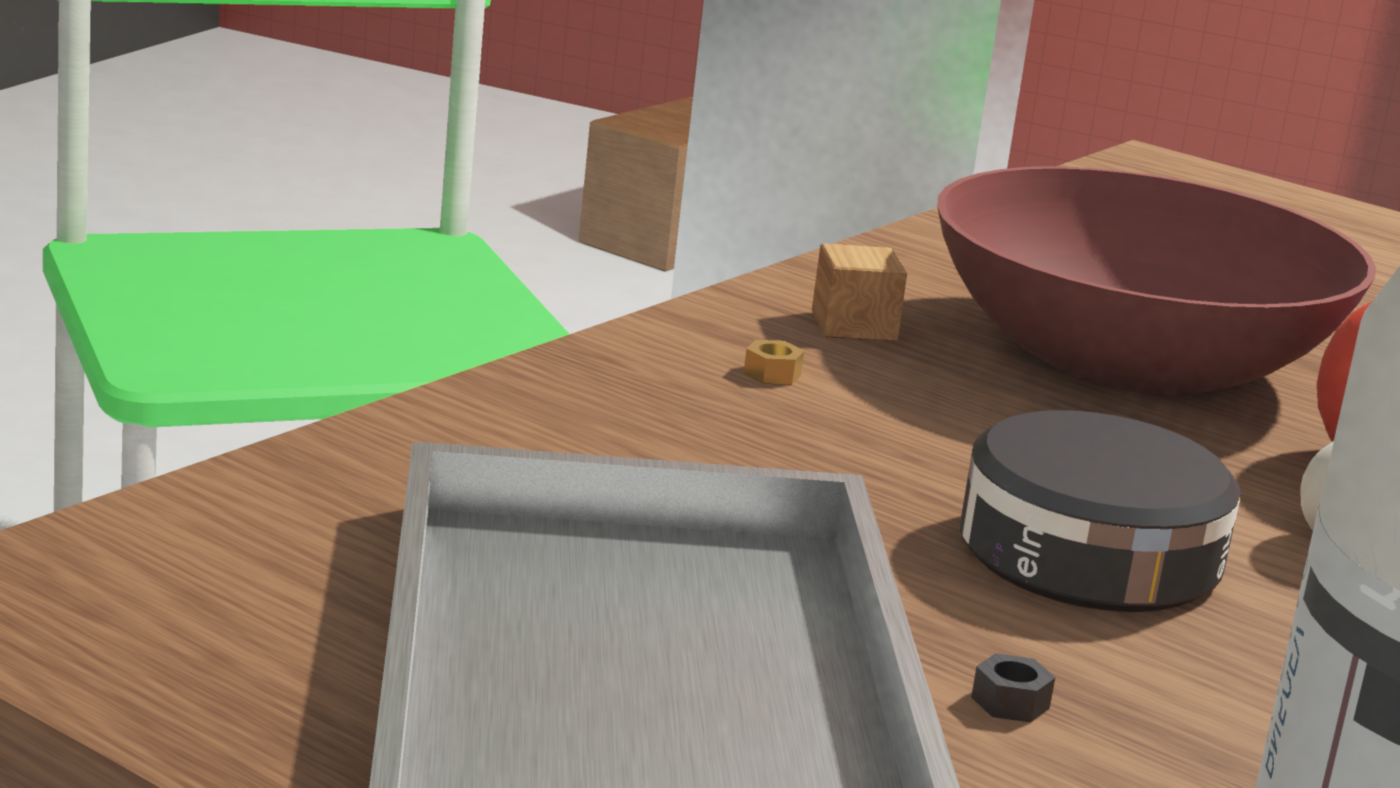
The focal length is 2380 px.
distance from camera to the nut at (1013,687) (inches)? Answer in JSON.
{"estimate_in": 25.7}
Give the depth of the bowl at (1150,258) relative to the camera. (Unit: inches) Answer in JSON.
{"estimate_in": 39.4}
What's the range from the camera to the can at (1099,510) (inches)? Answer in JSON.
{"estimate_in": 28.2}
